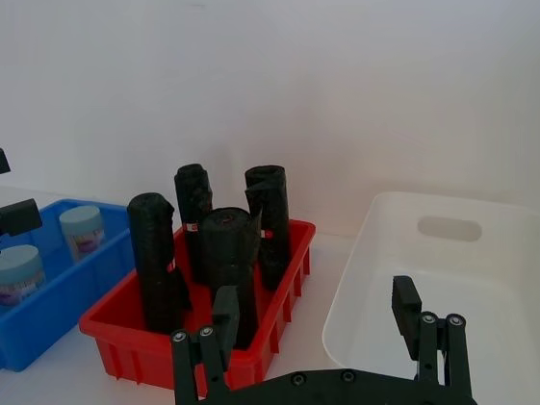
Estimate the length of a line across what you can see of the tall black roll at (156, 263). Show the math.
True span ≈ 3.8 cm
Edge pixels: (135, 267), (174, 260)
Span in the image = sqrt((174 - 135)^2 + (267 - 260)^2) = 40 px
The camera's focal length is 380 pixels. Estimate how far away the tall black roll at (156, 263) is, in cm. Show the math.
Depth = focal length * true span / span in the image = 380 * 3.8 / 40 = 36.1 cm
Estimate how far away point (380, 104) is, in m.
0.53
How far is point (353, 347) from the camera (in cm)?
40.1
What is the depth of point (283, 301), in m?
0.38
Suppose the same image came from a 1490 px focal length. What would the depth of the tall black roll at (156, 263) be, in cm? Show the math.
Depth = focal length * true span / span in the image = 1490 * 3.8 / 40 = 141.6 cm
